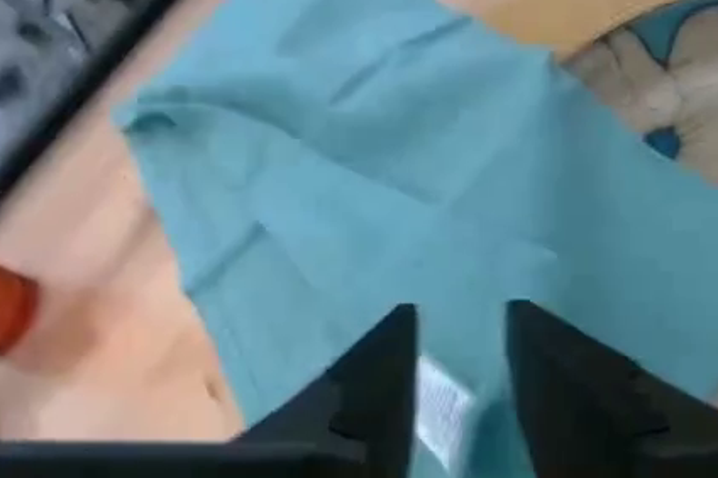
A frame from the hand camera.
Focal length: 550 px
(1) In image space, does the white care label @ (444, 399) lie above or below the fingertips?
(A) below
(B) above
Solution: A
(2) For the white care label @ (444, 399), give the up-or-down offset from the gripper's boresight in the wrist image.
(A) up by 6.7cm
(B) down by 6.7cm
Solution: B
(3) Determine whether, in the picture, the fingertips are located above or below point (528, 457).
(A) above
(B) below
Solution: A
